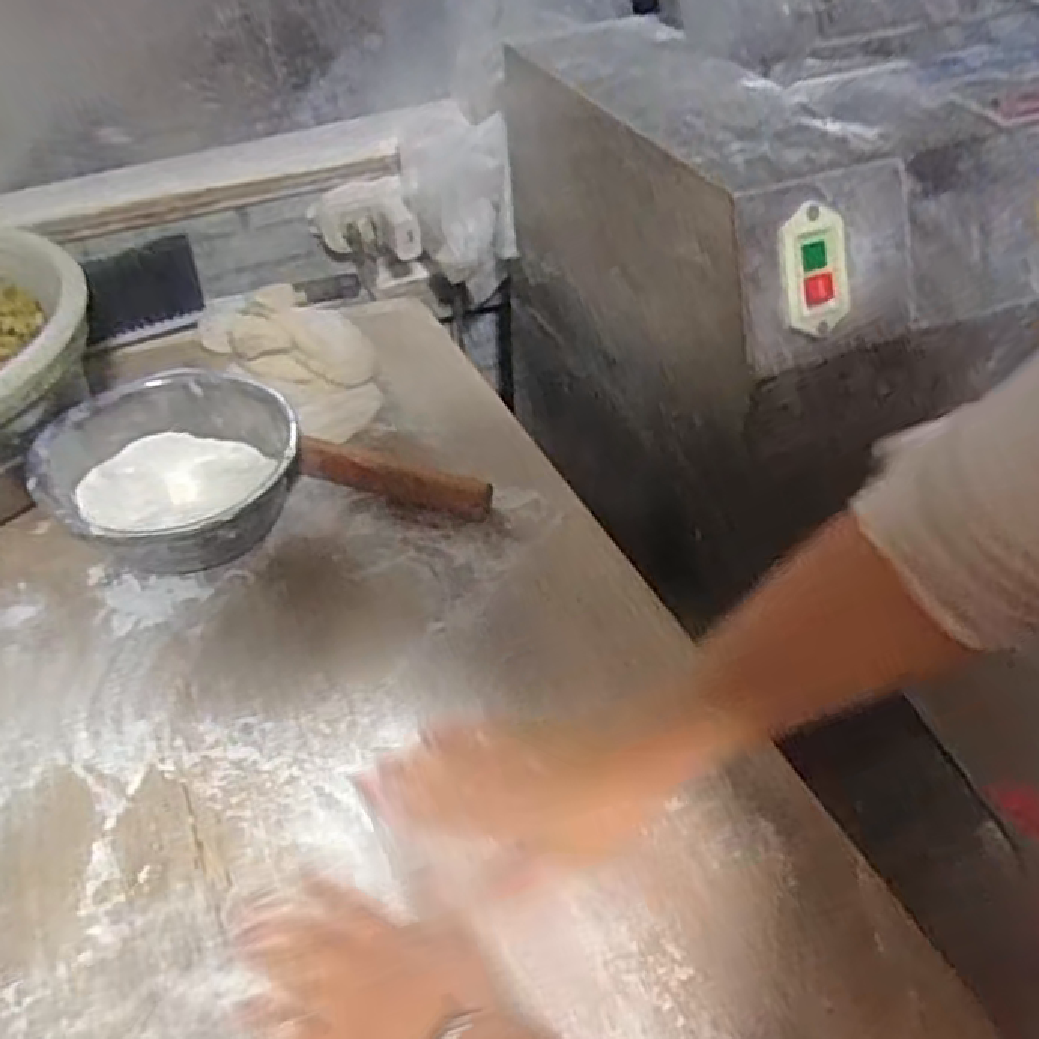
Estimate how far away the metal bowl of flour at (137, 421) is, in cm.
67.5
